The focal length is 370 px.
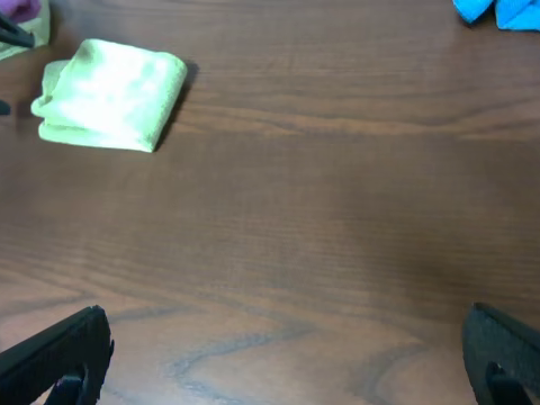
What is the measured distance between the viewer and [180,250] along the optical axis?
328 millimetres

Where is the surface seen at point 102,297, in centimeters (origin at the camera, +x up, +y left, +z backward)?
(-8.3, 14.6, -32.3)

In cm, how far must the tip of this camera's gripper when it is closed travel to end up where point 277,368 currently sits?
19.5

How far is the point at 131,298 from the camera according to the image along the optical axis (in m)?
0.317

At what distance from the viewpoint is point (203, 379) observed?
0.275 m

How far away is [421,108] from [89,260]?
344 mm

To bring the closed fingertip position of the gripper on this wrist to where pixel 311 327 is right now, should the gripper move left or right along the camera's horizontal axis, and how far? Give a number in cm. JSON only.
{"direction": "right", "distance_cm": 2.9}

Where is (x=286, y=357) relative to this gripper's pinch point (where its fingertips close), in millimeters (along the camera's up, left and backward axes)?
(-80, -10, -176)

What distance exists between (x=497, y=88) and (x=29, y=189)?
0.488 m

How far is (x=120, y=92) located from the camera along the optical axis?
0.385 metres

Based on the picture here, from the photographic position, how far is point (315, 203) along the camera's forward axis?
12.67 inches

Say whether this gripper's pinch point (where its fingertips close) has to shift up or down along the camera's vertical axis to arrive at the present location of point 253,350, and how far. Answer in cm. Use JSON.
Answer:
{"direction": "down", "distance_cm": 7.8}

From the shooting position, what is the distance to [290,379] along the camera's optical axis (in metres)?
0.263

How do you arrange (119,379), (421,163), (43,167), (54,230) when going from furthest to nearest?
(43,167)
(54,230)
(421,163)
(119,379)

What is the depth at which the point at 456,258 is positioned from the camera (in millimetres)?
276

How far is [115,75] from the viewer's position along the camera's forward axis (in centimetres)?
39.6

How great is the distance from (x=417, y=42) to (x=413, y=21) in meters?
0.033

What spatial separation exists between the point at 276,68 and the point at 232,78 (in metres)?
0.051

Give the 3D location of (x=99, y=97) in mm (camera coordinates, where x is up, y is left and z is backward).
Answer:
(110, 178, -385)

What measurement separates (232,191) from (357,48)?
0.692ft

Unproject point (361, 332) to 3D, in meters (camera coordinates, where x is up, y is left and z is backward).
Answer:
(-0.096, -0.068, -0.267)

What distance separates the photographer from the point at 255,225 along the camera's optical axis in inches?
12.75

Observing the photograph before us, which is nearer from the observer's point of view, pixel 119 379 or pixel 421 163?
pixel 119 379

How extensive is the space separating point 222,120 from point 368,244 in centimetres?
20.0

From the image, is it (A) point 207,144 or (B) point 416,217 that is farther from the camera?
(A) point 207,144

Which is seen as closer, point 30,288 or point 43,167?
point 30,288

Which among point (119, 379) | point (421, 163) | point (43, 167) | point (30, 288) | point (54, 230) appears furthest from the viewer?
point (43, 167)
